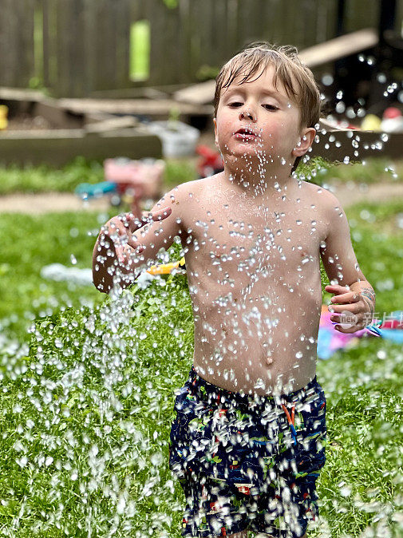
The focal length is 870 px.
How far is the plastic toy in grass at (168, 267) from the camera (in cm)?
269.5
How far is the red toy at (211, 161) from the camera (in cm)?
657.0
